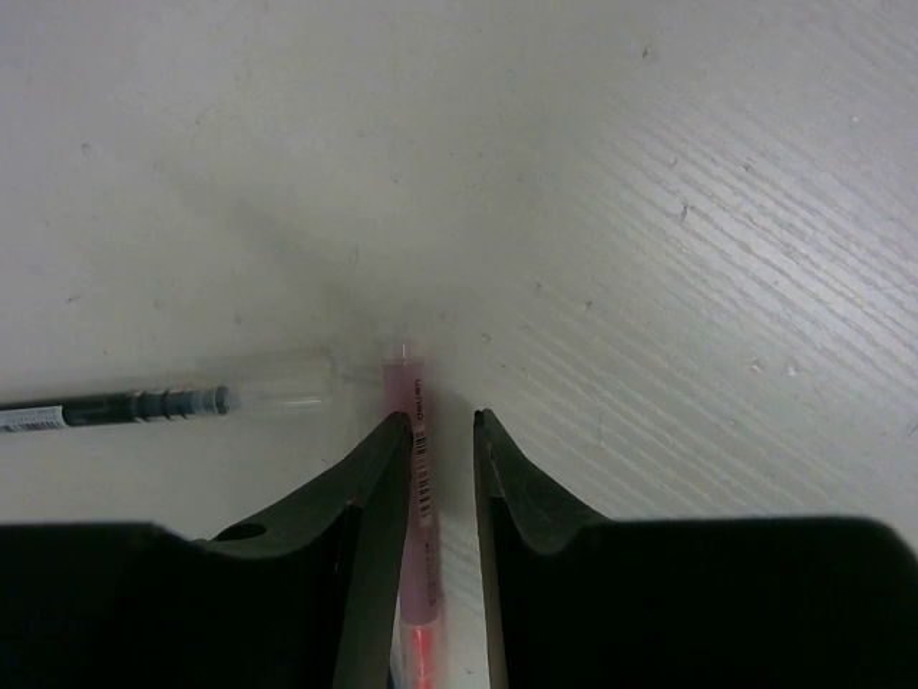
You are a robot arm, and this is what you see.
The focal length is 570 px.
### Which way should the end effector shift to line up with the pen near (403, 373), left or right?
Hmm, left.

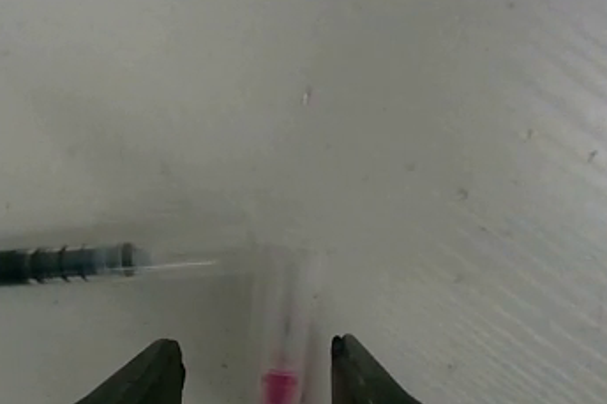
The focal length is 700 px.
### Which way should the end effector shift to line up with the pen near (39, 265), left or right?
Hmm, left.

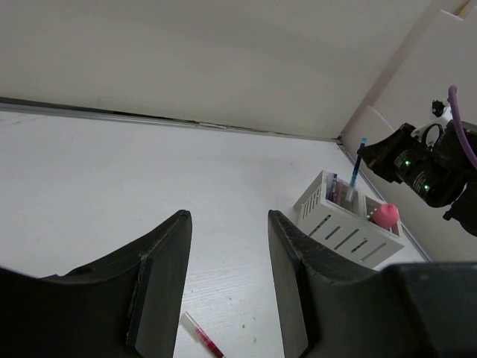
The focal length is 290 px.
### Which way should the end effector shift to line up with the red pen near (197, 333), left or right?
Hmm, left.

